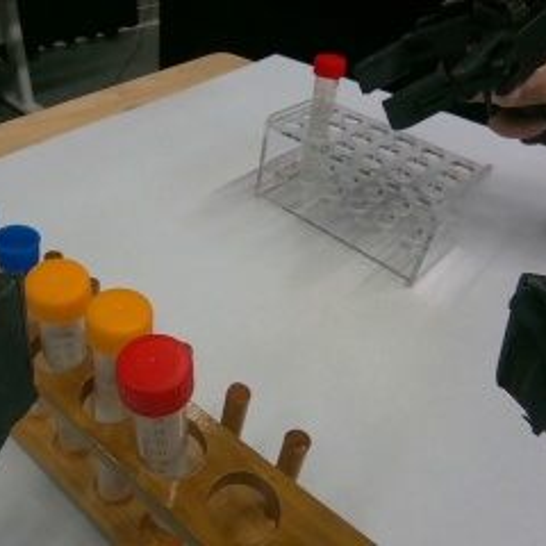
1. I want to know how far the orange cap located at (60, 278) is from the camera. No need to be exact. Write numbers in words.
sixteen centimetres
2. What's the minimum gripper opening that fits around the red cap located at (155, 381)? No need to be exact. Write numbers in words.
two centimetres
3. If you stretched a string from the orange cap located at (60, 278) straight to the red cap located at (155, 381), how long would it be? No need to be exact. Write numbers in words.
five centimetres
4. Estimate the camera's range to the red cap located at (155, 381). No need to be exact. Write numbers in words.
thirteen centimetres
